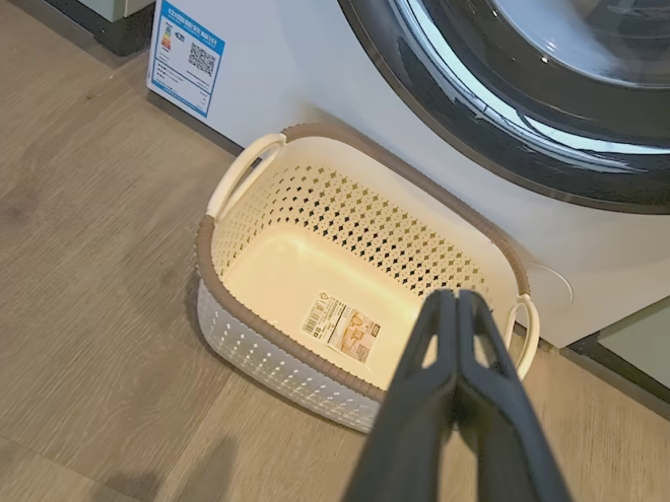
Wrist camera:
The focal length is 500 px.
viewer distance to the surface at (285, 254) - 58.9 cm
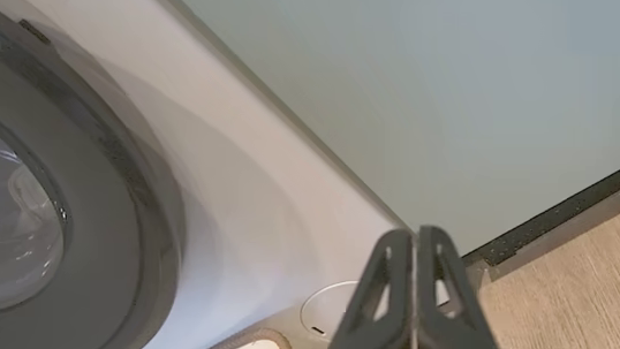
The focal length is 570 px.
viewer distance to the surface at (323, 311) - 61.4 cm
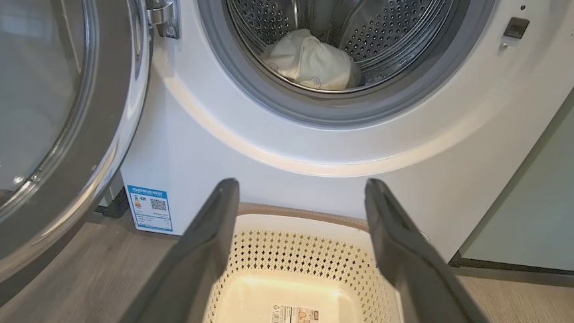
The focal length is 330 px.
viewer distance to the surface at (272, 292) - 59.0 cm
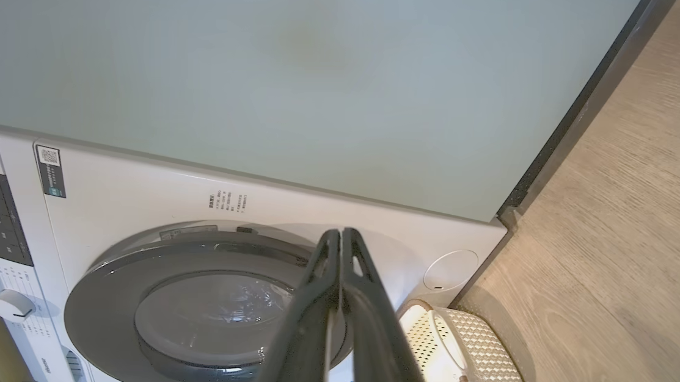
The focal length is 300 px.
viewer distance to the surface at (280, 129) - 35.6 cm
